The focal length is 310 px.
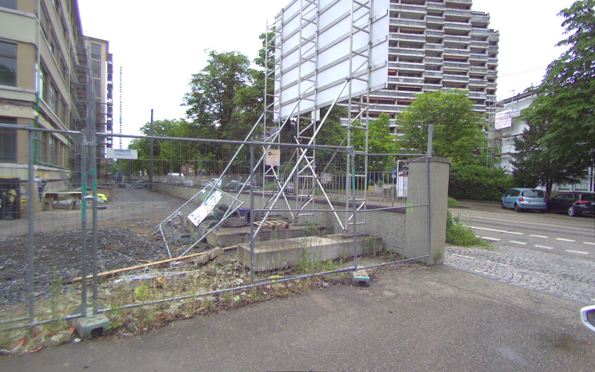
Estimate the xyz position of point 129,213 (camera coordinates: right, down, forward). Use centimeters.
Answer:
(-730, 105, 1309)

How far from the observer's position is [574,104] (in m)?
17.0

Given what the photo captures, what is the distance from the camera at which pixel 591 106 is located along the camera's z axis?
16302 mm

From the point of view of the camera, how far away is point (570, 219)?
14.5 metres

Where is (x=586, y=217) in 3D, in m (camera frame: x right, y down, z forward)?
(15.39, 1.51, 16.36)

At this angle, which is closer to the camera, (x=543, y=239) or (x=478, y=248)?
(x=478, y=248)

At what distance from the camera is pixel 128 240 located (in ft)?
20.1

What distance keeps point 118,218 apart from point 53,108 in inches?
956

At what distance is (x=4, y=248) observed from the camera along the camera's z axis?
4817 mm

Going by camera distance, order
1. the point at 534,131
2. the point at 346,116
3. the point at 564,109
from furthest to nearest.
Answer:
the point at 534,131
the point at 564,109
the point at 346,116

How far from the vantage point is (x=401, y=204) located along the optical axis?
17.7 ft

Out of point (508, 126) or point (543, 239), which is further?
point (508, 126)

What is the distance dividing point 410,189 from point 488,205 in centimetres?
2131

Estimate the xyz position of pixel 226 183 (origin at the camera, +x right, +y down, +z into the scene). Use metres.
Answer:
(-3.71, -0.21, 15.57)

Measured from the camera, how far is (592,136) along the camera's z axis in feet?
67.9

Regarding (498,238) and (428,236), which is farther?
(498,238)

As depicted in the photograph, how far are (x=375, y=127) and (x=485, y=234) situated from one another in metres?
43.0

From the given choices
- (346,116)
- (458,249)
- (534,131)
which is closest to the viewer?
(346,116)

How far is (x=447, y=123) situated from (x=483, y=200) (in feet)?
25.1

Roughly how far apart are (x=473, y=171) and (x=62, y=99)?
43.4 m

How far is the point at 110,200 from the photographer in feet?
64.5

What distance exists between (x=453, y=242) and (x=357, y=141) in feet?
143

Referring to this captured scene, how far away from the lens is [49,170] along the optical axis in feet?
78.1
